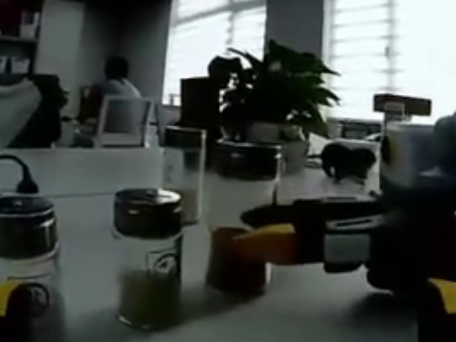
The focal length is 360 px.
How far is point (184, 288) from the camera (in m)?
0.269
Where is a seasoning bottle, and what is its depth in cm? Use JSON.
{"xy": [145, 213], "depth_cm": 20.2}
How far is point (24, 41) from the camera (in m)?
4.271
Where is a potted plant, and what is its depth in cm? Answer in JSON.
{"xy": [274, 94], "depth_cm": 95.4}
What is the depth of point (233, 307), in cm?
24.5
